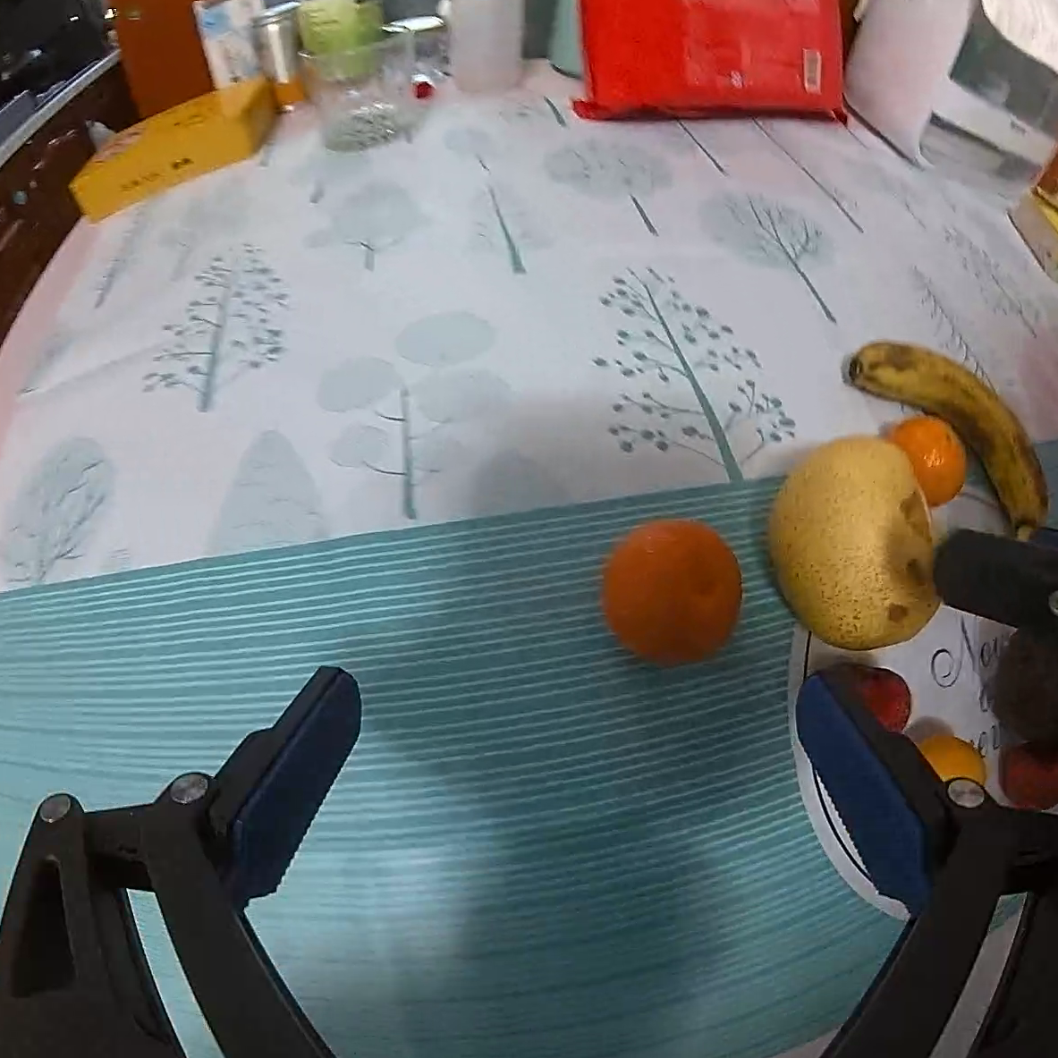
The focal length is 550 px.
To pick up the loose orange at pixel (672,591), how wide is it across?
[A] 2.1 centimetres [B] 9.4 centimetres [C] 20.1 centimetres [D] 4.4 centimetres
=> [D]
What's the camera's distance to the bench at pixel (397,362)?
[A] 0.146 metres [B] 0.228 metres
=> [B]
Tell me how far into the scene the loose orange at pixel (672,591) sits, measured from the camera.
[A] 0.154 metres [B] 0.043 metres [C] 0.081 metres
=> [A]
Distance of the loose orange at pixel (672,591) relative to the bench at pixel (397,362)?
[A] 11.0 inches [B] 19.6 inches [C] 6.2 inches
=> [C]
